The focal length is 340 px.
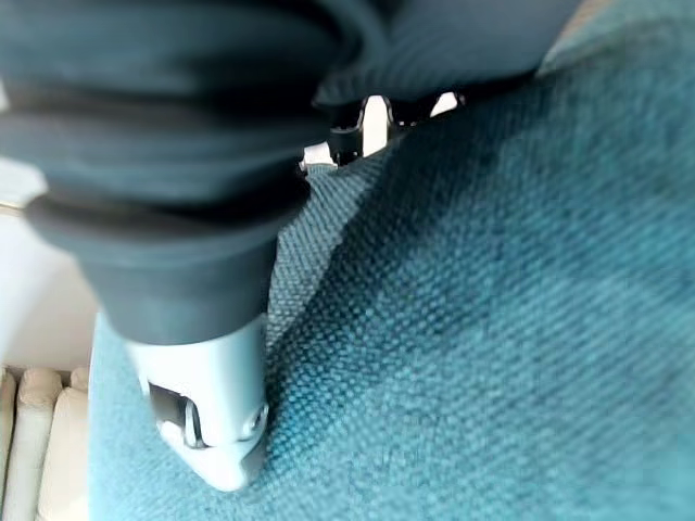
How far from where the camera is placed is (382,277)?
9.7 centimetres

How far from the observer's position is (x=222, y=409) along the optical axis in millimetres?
78

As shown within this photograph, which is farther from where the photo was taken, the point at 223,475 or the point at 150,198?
the point at 223,475

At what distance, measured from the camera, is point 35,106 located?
45 mm

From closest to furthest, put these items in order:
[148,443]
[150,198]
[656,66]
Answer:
[150,198] < [656,66] < [148,443]

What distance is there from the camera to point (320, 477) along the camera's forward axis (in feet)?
0.312

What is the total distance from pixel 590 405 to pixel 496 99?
0.256 feet

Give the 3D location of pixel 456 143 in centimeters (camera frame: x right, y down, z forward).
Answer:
(3.5, -3.8, 9.7)

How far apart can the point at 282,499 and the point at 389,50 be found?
0.115 m

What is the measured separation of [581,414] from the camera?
2.77 inches

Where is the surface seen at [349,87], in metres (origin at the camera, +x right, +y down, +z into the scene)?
(0.004, -0.043, 0.077)

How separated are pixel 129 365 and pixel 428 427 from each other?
13.7 cm

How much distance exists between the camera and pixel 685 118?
0.071m

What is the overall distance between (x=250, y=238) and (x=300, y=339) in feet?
0.175

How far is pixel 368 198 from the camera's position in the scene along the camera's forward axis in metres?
0.108

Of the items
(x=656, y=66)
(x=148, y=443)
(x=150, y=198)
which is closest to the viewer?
(x=150, y=198)

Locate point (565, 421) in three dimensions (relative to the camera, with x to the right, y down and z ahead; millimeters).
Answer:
(49, 30, 72)

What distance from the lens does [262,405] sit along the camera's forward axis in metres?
0.091

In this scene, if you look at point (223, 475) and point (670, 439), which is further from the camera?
point (223, 475)

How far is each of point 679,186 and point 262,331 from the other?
93mm

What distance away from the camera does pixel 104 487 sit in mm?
149

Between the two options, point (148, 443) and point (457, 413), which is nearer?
point (457, 413)
